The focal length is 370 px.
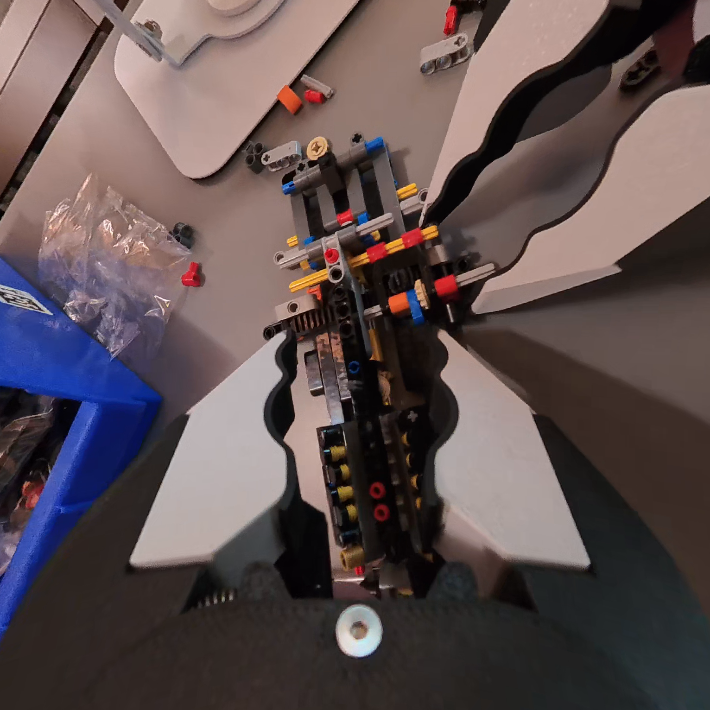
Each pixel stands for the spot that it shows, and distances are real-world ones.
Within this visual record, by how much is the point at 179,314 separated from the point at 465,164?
0.19 metres

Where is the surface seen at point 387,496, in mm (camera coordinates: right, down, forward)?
(13, 54, 139)

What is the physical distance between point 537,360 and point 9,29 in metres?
0.57

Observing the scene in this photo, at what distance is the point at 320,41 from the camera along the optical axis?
0.22 metres

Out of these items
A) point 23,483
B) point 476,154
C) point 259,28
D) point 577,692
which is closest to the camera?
point 577,692

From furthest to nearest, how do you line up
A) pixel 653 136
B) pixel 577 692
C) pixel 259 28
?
pixel 259 28 > pixel 653 136 > pixel 577 692

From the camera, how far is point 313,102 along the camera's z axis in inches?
8.53

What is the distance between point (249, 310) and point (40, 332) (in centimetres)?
12.7

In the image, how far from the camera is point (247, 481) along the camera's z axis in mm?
74

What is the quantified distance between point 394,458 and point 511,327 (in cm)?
7.5

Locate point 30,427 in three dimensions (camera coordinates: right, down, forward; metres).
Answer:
(-0.173, 0.040, 0.201)

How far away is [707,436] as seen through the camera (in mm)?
127

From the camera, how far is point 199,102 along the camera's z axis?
25.4 centimetres

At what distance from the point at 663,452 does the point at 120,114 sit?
39.3 cm

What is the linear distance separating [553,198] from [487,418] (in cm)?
11.8

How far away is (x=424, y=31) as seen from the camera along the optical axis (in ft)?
0.64

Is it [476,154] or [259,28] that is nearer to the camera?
[476,154]

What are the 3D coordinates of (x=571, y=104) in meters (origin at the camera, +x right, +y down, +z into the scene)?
(0.078, -0.089, 0.137)

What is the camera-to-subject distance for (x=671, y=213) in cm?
9.0

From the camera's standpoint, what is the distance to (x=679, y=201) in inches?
3.46

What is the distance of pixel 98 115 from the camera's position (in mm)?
305

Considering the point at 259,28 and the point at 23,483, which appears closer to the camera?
the point at 23,483

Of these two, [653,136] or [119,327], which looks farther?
[119,327]
